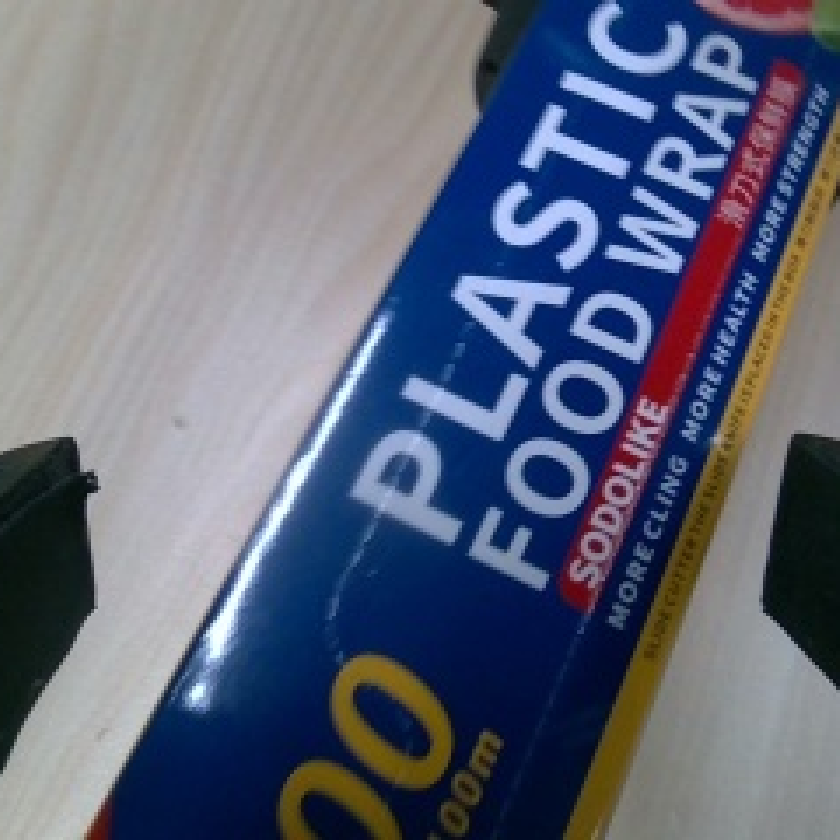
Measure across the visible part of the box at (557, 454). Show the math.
Real size ≈ 5.1 cm
Endpoints: (357, 346), (711, 537)
Size in the image = sqrt((711 - 357)^2 + (537 - 346)^2) = 402 px
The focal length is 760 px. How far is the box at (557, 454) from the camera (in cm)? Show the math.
Depth = focal length * real size / size in the image = 760 * 5.1 / 402 = 9.6 cm
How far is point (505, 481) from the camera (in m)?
0.10
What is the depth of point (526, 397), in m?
0.10
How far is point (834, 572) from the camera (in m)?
0.08
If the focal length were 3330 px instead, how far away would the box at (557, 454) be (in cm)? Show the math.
Depth = focal length * real size / size in the image = 3330 * 5.1 / 402 = 42.2 cm
